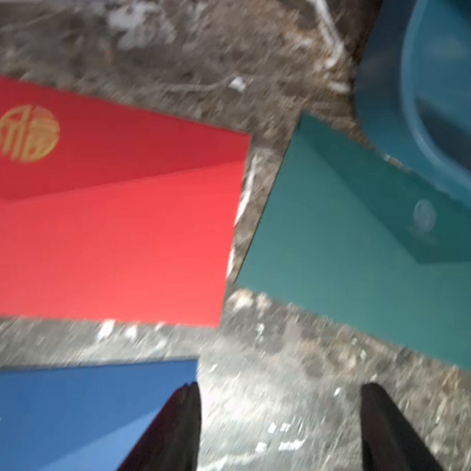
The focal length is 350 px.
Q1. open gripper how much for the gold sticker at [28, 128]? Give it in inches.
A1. around 1.2 in

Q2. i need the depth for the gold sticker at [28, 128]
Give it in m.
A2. around 0.172 m

